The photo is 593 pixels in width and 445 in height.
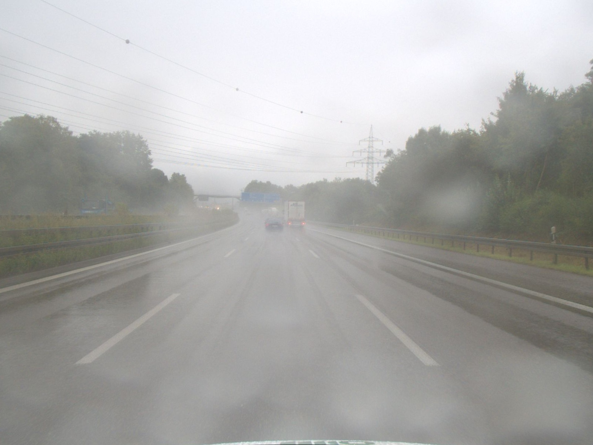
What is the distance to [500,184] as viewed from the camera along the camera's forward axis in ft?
129

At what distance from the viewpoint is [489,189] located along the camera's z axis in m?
39.8

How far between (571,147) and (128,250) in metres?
24.3

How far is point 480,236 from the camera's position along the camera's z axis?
40052 millimetres

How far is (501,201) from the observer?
128 ft

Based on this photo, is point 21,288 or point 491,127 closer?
point 21,288

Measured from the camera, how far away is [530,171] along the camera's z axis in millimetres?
40734

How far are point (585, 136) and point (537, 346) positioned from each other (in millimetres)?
30391

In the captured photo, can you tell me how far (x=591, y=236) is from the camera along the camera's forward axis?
2748 cm

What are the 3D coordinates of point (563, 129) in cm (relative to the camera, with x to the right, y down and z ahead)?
(1715, -569, 3840)

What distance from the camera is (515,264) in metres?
20.9

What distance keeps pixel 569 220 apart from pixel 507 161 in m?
14.1

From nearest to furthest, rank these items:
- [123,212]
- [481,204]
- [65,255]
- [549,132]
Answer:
[65,255], [123,212], [549,132], [481,204]

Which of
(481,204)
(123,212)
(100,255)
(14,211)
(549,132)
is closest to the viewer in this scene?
(14,211)

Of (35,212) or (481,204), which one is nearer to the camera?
(35,212)

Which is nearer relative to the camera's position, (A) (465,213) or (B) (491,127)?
(A) (465,213)

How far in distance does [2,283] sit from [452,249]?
72.5 feet

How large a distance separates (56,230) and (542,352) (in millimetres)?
15708

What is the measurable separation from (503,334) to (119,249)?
2015cm

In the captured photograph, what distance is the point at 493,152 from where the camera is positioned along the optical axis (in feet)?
159

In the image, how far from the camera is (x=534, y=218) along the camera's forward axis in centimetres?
3353

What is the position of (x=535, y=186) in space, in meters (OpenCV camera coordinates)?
(15.93, -2.27, 39.90)

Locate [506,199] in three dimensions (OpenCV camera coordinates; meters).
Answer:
(13.69, -1.42, 39.10)
